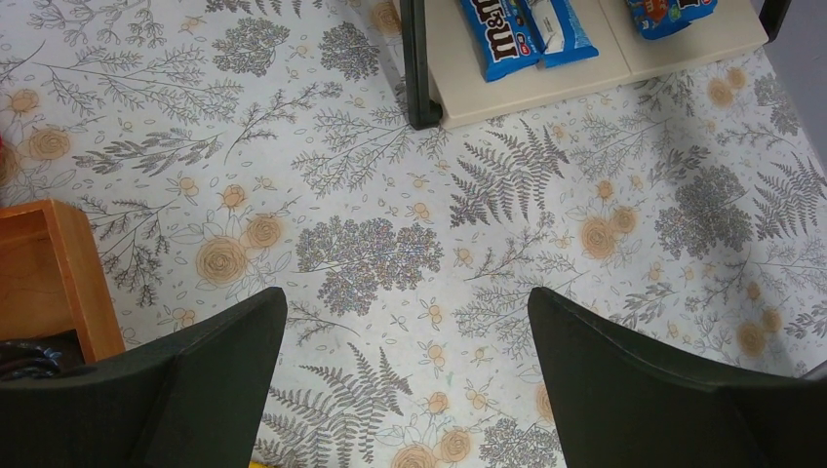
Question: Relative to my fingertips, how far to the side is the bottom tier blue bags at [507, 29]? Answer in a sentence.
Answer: Compared with the fingertips, the bottom tier blue bags sit off to the side by 9.0 cm to the right.

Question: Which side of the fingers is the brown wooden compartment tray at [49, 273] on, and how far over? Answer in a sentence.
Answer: For the fingers to line up with the brown wooden compartment tray, the hand should shift 27.0 cm to the left.

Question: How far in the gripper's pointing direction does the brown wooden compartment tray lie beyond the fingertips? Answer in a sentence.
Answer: Counting only the direction the gripper points, the brown wooden compartment tray is ahead of the jaw tips by 9.6 cm.

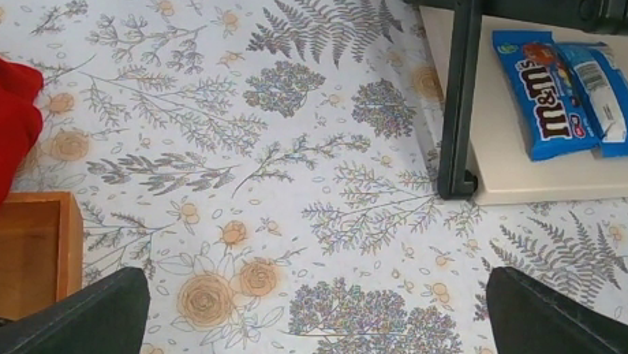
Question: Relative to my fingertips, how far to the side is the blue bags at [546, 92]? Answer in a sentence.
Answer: Compared with the fingertips, the blue bags at [546, 92] sit off to the side by 18.9 cm to the right.

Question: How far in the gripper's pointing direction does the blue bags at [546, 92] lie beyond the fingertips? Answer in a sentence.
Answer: Counting only the direction the gripper points, the blue bags at [546, 92] are ahead of the jaw tips by 31.4 cm.

